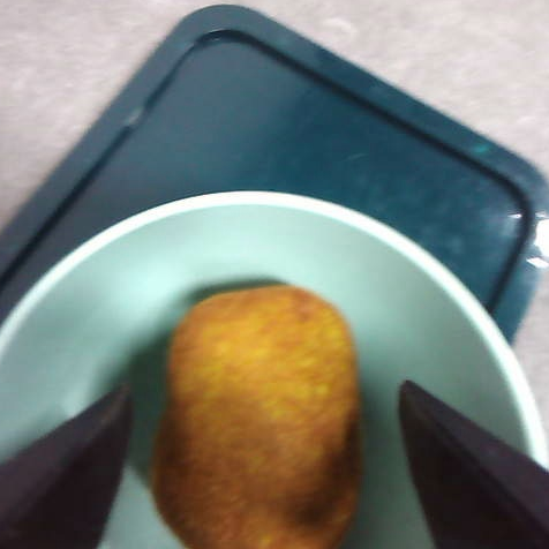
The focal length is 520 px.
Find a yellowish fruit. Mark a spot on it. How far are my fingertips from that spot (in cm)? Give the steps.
Where the fingertips would meet: at (271, 398), depth ≈ 12.3 cm
Yellowish fruit: at (261, 434), depth ≈ 11.9 cm
Ahead = object depth − fingertip depth = 11.9 − 12.3 = -0.4 cm
Right of the fingertips ≈ -0.2 cm
Down from the fingertips ≈ 0.7 cm
Straight-line distance = √(ahead² + right² + down²) = √((-0.4)² + (-0.2)² + 0.7²) = 0.8 cm
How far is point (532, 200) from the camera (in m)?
0.194
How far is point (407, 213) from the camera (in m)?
0.193
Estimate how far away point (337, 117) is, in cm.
20.5
